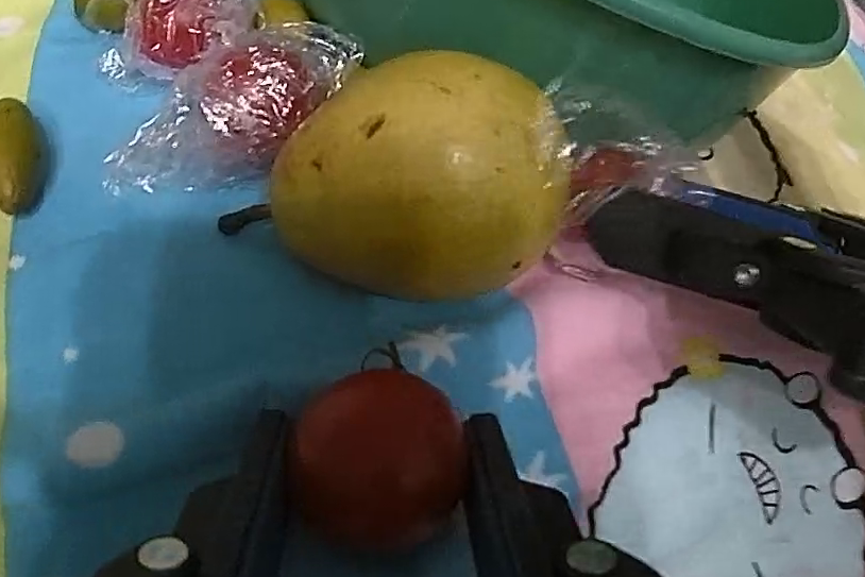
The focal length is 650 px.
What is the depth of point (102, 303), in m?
0.132
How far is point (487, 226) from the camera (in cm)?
12.2
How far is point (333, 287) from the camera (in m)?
0.148
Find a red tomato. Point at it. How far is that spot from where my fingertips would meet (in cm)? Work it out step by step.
Where the fingertips would meet: pixel (385, 437), depth ≈ 13.1 cm
Red tomato: pixel (379, 473), depth ≈ 9.9 cm
Ahead = object depth - fingertip depth = 9.9 - 13.1 = -3.2 cm
Right of the fingertips ≈ -0.1 cm
Down from the fingertips ≈ -0.3 cm
Total distance = √(ahead² + right² + down²) = √((-3.2)² + (-0.1)² + (-0.3)²) = 3.2 cm
